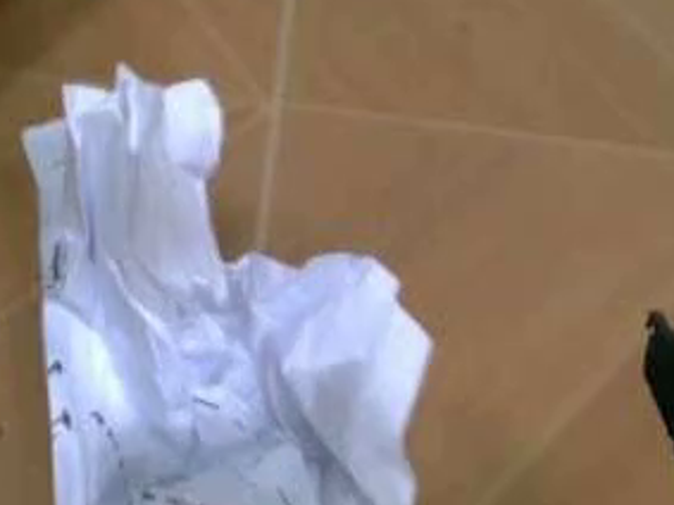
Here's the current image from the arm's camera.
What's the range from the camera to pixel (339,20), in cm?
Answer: Close to 34.2 centimeters.
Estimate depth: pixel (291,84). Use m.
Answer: Roughly 0.324 meters.
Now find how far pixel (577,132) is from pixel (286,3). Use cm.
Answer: I get 12.7 centimeters.
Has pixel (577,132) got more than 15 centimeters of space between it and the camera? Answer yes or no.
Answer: Yes
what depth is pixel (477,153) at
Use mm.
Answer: Maybe 317 millimeters.
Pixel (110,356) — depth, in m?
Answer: About 0.224 meters from the camera.
